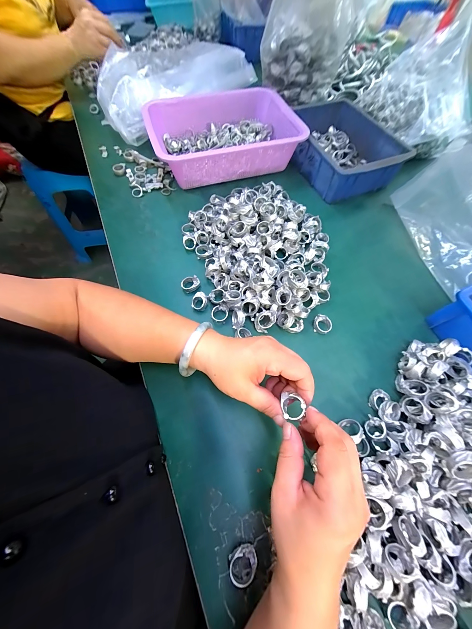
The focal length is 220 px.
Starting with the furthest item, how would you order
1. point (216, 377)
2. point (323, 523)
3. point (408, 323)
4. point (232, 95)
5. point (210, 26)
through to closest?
1. point (210, 26)
2. point (232, 95)
3. point (408, 323)
4. point (216, 377)
5. point (323, 523)

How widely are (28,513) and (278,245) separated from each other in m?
0.39

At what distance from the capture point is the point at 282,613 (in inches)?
5.91

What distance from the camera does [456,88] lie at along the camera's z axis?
1.480 ft

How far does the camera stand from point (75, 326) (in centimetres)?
25.5

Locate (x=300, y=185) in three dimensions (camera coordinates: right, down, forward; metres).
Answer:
(0.145, -0.290, 0.491)

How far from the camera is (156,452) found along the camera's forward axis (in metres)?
0.21

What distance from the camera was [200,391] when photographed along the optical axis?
27.6 cm

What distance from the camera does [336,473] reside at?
15.7 cm

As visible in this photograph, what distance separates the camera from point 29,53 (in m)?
0.49

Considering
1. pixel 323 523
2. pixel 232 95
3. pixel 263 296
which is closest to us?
pixel 323 523

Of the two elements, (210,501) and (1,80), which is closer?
(210,501)

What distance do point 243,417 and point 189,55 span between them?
81.7cm

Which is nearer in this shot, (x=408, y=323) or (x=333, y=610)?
(x=333, y=610)

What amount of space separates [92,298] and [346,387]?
351 mm

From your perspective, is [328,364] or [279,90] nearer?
[328,364]

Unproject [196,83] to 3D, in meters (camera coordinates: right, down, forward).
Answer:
(-0.086, -0.500, 0.472)

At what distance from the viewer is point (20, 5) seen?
1.688 ft

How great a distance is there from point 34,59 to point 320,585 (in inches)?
39.13

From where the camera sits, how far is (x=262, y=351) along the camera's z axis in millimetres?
209

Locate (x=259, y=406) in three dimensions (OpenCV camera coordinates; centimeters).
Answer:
(2.3, 9.1, 21.4)

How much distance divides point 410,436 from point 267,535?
0.623ft
